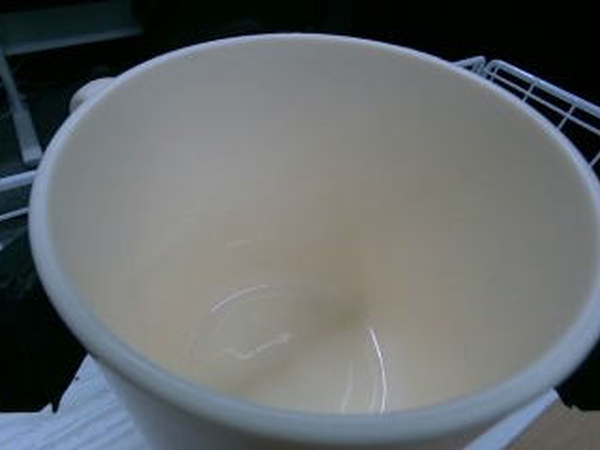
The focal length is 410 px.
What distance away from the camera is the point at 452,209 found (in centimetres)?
11.4

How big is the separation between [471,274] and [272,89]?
2.92 inches

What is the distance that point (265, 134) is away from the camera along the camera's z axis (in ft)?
0.421

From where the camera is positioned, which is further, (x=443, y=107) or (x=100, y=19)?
(x=100, y=19)

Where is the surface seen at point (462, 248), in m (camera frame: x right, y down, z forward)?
(0.043, 0.006, 0.112)

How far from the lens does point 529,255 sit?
0.297 ft

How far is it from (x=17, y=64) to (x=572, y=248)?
2.064m

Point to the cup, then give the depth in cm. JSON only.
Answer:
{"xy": [317, 244], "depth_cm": 15.9}

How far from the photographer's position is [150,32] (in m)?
1.602

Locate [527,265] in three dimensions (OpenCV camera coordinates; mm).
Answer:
(48, 9, 90)

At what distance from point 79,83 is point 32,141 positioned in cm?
49.2

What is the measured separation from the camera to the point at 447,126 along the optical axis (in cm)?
10.8

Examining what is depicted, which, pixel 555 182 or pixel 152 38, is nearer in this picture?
pixel 555 182

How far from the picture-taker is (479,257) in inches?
4.14

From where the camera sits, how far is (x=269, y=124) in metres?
0.126

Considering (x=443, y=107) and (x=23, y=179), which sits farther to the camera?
(x=23, y=179)

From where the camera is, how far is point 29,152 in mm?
1359

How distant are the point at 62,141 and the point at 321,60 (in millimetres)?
73
